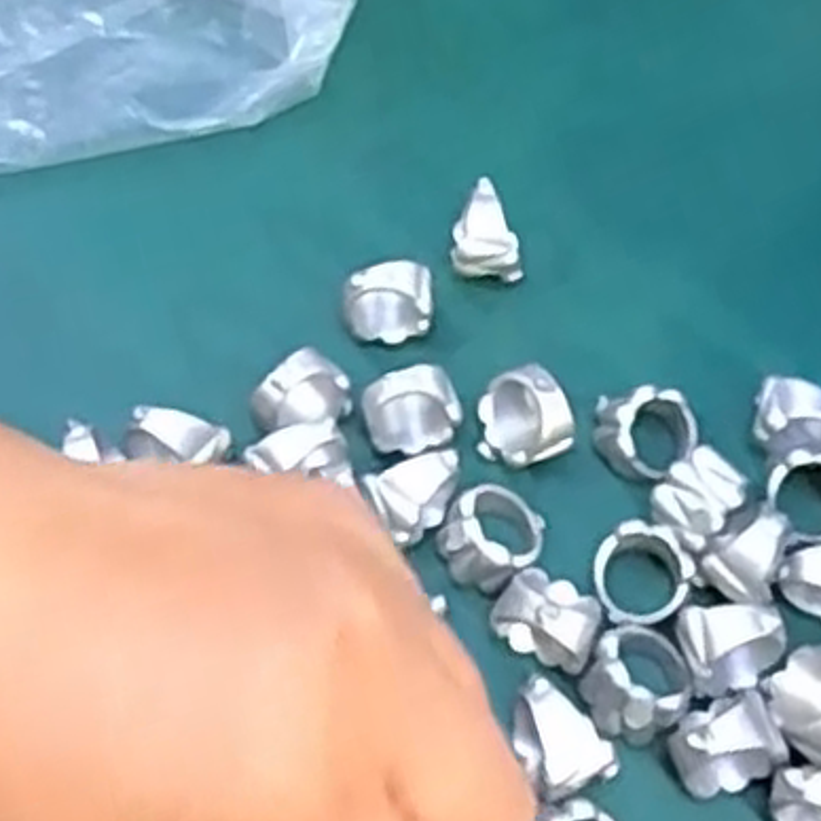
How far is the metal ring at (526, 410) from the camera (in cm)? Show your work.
Opposite edges: (527, 365), (527, 467)
True span ≈ 2.4 cm
Span in the image = 467 - 365 = 102 px
Focal length ≈ 1310 px
Depth = focal length * true span / span in the image = 1310 * 2.4 / 102 = 30.8 cm
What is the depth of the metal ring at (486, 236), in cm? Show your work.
Opposite edges: (485, 177), (500, 282)
True span ≈ 2.7 cm
Span in the image = sqrt((500 - 485)^2 + (282 - 177)^2) = 106 px
Depth = focal length * true span / span in the image = 1310 * 2.7 / 106 = 33.4 cm
